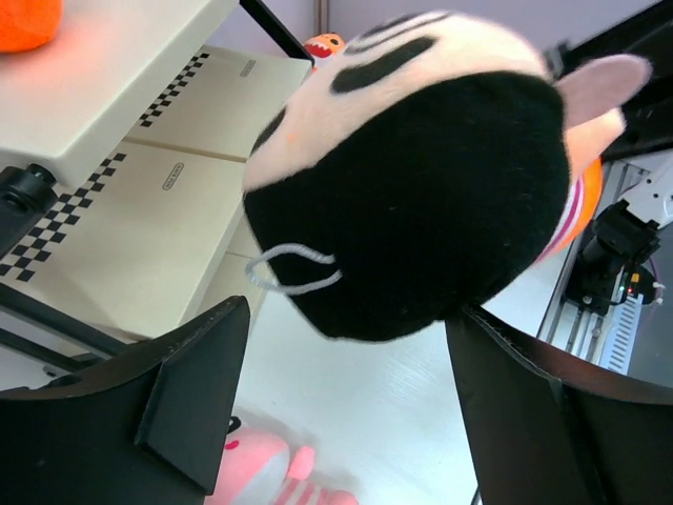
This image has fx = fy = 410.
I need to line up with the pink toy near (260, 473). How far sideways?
left 8.8 cm

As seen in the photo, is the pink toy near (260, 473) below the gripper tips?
yes

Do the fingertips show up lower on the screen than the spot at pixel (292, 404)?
no

